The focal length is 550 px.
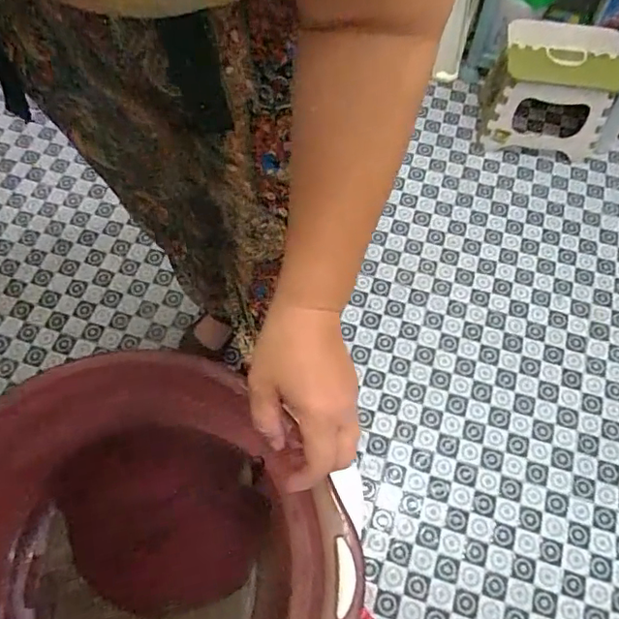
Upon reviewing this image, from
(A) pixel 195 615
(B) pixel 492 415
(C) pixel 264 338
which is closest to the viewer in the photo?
(C) pixel 264 338

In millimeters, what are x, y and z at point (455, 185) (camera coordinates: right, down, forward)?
(319, -270, 1191)

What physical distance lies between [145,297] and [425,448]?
1.966 feet

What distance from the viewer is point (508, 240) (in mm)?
1123

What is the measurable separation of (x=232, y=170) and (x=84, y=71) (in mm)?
156

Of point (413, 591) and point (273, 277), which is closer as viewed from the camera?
point (273, 277)

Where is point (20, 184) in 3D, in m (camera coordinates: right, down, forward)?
(-0.631, -0.273, 1.202)

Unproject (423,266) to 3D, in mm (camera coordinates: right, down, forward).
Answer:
(229, -85, 1090)

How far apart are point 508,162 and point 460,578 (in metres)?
0.864

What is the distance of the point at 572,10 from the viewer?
4.241 ft

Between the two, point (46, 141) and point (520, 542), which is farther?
point (46, 141)

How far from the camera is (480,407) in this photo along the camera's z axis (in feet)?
3.156

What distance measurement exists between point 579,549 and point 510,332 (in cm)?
38.4

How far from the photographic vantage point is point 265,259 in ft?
2.245

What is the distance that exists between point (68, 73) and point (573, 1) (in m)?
1.262

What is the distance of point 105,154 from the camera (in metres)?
0.608

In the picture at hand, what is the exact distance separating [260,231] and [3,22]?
0.981 feet

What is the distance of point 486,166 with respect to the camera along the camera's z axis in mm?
1220

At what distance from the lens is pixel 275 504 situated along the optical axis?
0.507m

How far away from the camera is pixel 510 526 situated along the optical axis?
87.9 cm

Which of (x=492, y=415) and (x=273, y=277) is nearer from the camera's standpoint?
(x=273, y=277)

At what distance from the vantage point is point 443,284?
1.078m

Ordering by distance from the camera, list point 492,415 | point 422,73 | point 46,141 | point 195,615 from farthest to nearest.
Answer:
point 46,141
point 492,415
point 195,615
point 422,73
